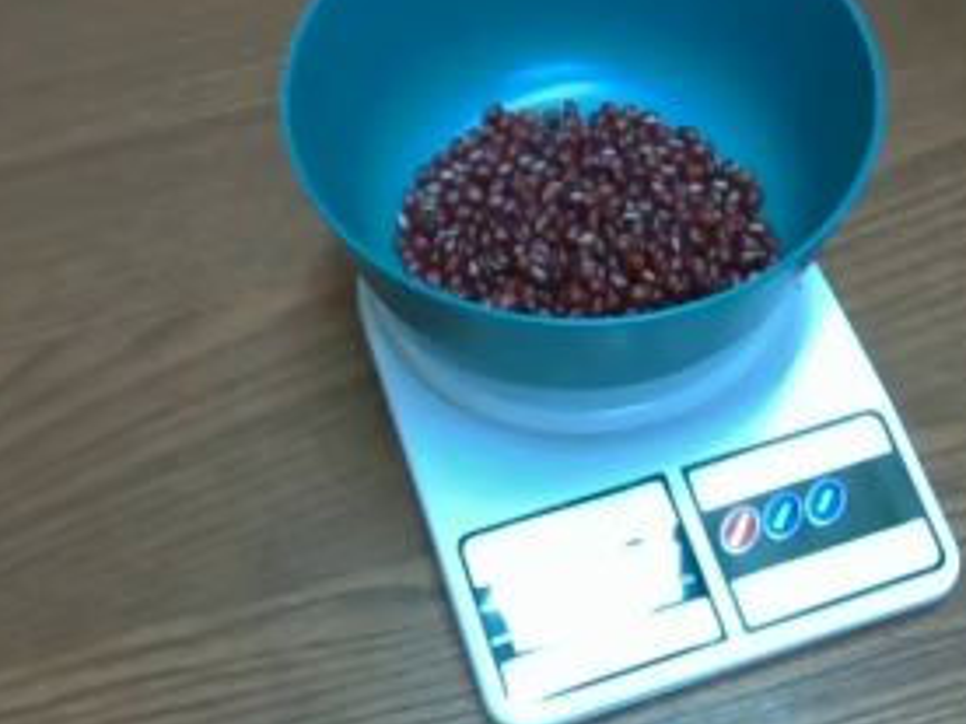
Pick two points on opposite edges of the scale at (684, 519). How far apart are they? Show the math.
True size ≈ 15.1 cm
Edges: (428, 518), (873, 370)
Apparent size = sqrt((873 - 428)^2 + (518 - 370)^2) = 469 px
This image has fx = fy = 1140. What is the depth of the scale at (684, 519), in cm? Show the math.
Depth = focal length * true size / apparent size = 1140 * 15.1 / 469 = 36.7 cm
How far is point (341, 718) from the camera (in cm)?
34.3
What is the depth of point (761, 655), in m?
0.34
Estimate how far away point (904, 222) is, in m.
0.42
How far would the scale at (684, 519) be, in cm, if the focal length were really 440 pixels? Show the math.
Depth = focal length * true size / apparent size = 440 * 15.1 / 469 = 14.2 cm
